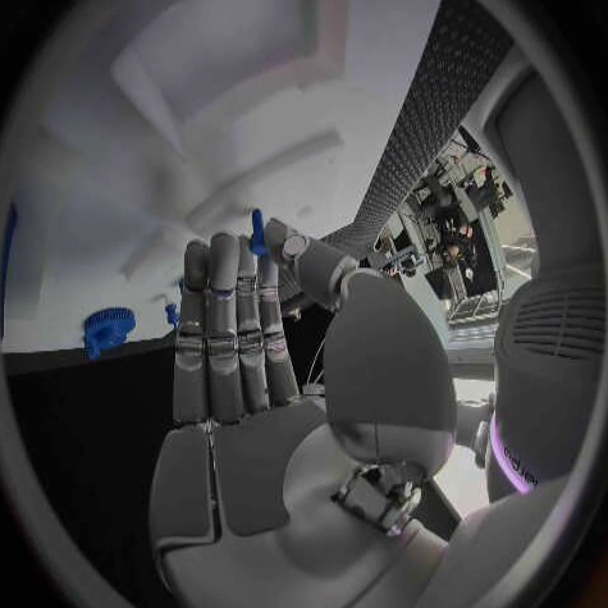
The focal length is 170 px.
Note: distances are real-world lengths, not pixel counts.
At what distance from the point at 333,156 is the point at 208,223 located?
0.309 ft

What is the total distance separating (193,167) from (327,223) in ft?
0.54

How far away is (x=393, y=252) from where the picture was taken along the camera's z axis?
4.509 ft

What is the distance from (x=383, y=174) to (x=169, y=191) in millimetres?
198

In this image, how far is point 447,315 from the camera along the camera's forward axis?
287.6 centimetres

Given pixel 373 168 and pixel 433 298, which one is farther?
pixel 433 298

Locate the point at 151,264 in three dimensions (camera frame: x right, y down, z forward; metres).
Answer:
(-0.119, -0.025, 0.101)

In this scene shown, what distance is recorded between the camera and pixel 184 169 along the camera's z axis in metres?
0.06

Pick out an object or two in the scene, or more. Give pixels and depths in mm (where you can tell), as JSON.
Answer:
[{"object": "blue gear", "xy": [105, 332]}, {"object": "small blue peg", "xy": [257, 231], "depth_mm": 106}]

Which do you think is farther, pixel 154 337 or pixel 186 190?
pixel 154 337

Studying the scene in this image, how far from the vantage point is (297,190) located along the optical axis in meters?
0.12

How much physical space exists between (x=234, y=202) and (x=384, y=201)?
0.757ft

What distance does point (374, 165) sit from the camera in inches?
5.29

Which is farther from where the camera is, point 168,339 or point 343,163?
point 168,339

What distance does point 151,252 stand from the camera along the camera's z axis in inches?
3.60

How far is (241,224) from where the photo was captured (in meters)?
0.12

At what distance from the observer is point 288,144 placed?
8.1cm

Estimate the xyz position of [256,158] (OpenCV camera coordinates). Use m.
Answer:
(-0.026, -0.065, 0.081)
